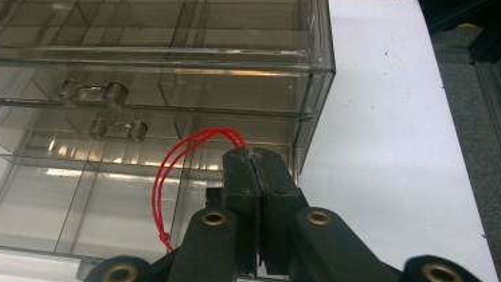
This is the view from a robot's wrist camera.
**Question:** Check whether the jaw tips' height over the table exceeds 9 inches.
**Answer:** No.

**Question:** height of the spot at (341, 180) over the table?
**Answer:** 0.0 inches.

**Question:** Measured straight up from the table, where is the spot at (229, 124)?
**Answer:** 2.3 inches.

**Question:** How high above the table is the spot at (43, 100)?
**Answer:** 2.9 inches.

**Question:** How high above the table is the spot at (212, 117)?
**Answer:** 2.6 inches.

